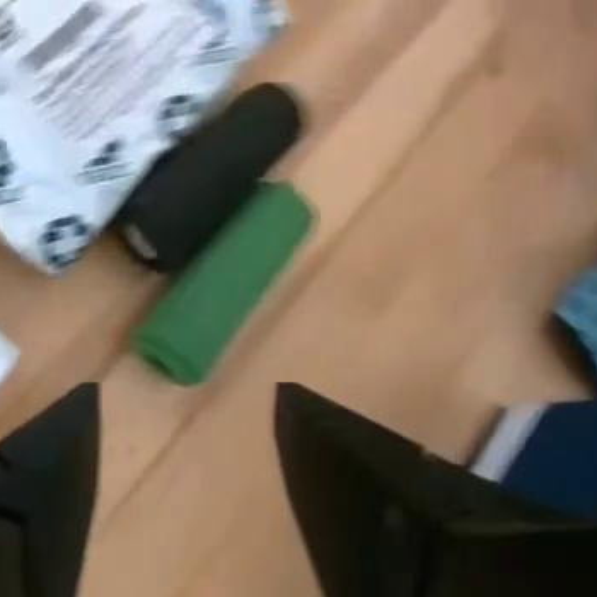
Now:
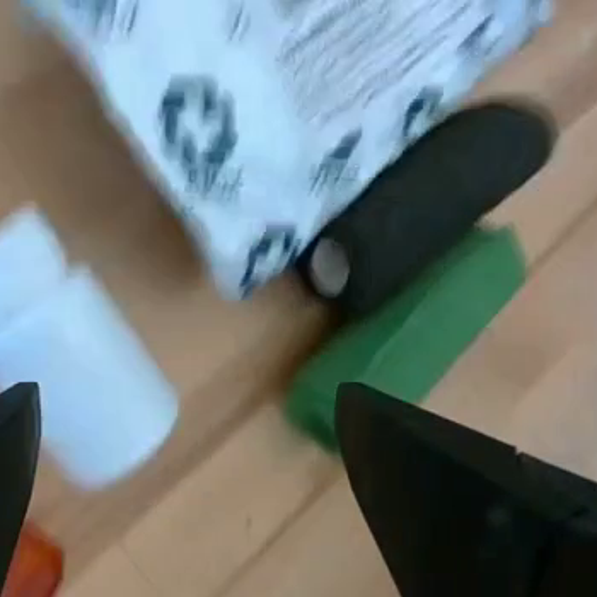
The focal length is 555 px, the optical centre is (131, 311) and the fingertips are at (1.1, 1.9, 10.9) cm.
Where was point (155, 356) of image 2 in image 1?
out of view
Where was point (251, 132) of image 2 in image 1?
[24, 159]
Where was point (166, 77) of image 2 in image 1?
out of view
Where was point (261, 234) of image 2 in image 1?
[47, 227]
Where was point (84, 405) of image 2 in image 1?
out of view
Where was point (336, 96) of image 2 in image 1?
[92, 118]
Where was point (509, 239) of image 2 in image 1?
[287, 194]
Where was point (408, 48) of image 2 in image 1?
[147, 72]
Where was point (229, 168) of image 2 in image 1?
[12, 187]
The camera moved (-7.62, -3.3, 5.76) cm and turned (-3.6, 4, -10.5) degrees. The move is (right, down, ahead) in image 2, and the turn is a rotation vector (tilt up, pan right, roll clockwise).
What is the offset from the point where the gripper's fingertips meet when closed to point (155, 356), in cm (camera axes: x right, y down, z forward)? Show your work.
In image 1: out of view, so can't triangulate
Depth by eye ~ 19.3 cm
Right of the camera = (x - centre x) * depth / focal length = (155 - 131) * 19.3 / 555 = 0.8 cm
Down from the camera = (y - centre y) * depth / focal length = (356 - 311) * 19.3 / 555 = 1.6 cm
Offset = (right, down, depth) - fingertips = (0.8, 1.6, 19.3) - (1.1, 1.9, 10.9) = (-0.3, -0.3, 8.4) cm
Between the fingers? no
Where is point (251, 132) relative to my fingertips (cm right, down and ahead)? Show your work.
In image 1: (24, 159)
Lens distortion: small
With the camera's turn undone = (24, 159) rotated by (3.6, -4, 10.5) degrees = (15, 97)
Disparity in x = 15 - 251 = -236 px
Pixels from centre = 15 - 131 = -116 px
Depth = (focal length * move right - pixels from centre * move ahead) / disparity = (555 * (-7.62) - (-116) * 5.76) / (-236) = (-4229.1 - (-668.16)) / (-236) = -3560.94 / (-236) = 15.1 cm
Right of the camera = (x - centre x) * depth / focal length = (251 - 131) * 15.1 / 555 = 3.3 cm
Down from the camera = (y - centre y) * depth / focal length = (132 - 311) * 15.1 / 555 = -4.9 cm
Offset = (right, down, depth) - fingertips = (3.3, -4.9, 15.1) - (1.1, 1.9, 10.9) = (2.2, -6.8, 4.2) cm
Between the fingers? no
